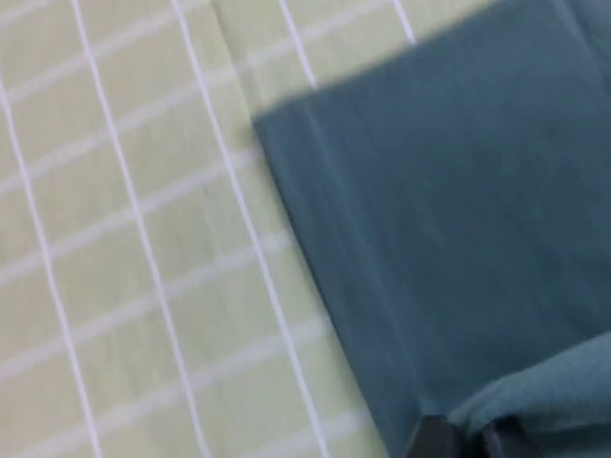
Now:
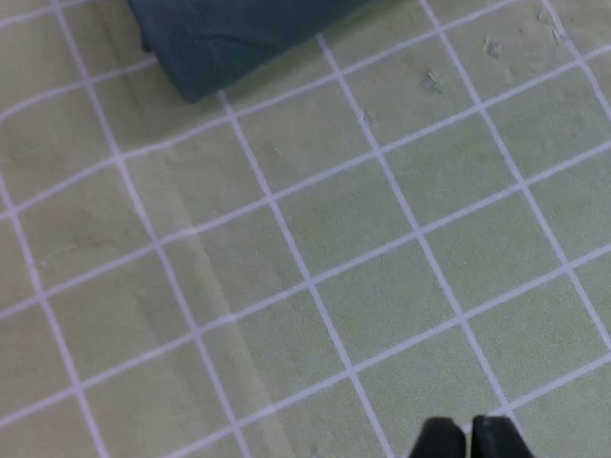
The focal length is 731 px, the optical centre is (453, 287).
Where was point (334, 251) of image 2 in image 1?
out of view
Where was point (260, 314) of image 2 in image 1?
out of view
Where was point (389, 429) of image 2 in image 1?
out of view
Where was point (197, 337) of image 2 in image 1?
out of view
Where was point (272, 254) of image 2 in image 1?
out of view
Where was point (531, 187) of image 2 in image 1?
out of view
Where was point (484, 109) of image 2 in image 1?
out of view
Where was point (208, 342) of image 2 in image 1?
out of view
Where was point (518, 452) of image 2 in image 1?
on the gripper
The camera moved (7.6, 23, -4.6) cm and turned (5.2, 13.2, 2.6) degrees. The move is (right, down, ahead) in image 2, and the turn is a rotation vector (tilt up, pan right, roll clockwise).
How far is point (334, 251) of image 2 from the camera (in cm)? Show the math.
Same point in image 1: out of view, so can't triangulate
Depth ≈ 29.4 cm
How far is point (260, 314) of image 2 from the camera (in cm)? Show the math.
Same point in image 1: out of view, so can't triangulate
Depth ≈ 28.7 cm
